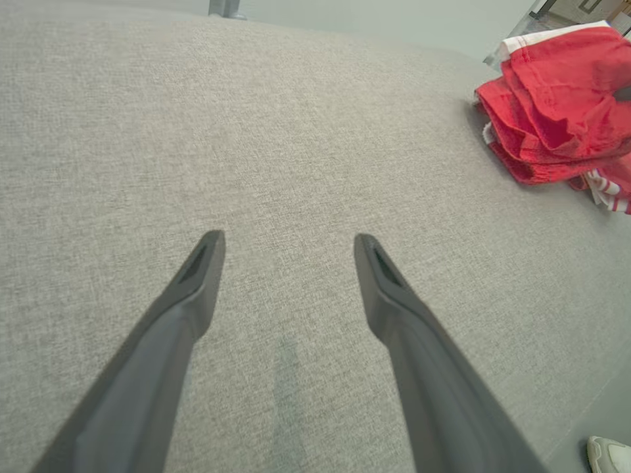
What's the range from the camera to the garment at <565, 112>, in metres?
Somewhere near 0.306 m.
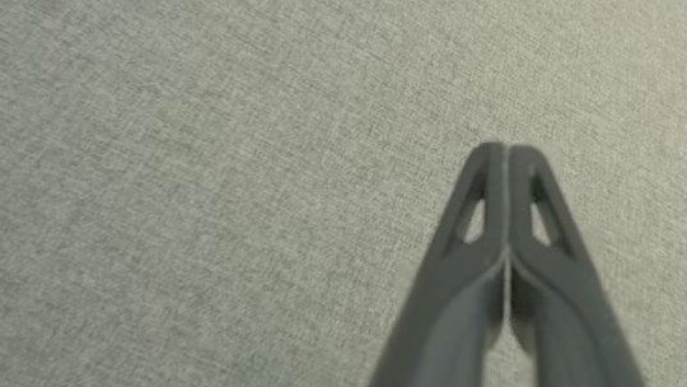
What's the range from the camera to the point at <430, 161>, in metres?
Somewhere near 0.202 m.
